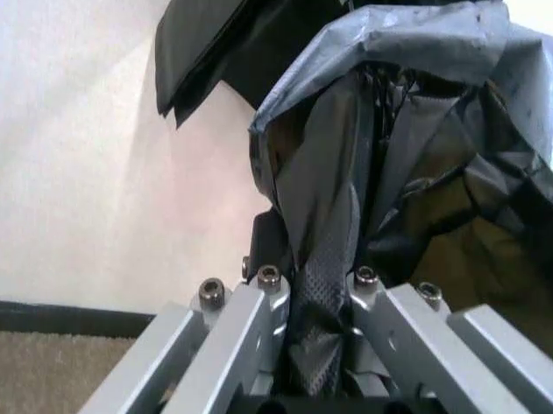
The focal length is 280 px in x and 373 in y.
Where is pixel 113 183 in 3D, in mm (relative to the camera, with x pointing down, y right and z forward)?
(-21, -189, 327)

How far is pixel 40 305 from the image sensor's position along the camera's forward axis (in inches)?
15.99

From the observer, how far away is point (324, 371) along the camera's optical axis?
0.086 meters

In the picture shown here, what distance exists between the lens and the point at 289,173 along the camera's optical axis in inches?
4.70

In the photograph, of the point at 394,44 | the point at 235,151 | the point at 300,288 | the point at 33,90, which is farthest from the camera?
the point at 235,151

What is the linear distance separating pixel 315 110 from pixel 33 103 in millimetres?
274

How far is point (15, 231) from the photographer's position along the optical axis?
327mm

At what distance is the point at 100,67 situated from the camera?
0.253 metres

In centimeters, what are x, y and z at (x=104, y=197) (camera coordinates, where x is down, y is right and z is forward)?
(-0.9, -20.3, 33.4)

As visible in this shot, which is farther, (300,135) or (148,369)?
(300,135)

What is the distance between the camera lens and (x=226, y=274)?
488 millimetres

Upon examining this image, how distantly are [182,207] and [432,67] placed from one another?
321 mm

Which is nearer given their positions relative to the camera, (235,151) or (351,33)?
(351,33)

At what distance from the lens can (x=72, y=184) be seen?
312mm

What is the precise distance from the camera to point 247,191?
0.393 meters

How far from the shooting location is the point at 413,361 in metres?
0.069

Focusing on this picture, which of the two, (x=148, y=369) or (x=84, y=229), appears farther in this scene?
(x=84, y=229)

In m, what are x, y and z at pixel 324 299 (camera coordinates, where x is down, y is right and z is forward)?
(0.022, 0.016, 0.091)

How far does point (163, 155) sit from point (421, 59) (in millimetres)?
278

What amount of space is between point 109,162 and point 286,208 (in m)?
0.274

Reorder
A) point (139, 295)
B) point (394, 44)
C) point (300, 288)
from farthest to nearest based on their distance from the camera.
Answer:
point (139, 295) → point (394, 44) → point (300, 288)

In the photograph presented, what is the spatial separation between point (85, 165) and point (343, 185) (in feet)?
1.004

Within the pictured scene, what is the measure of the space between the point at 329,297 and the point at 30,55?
288mm
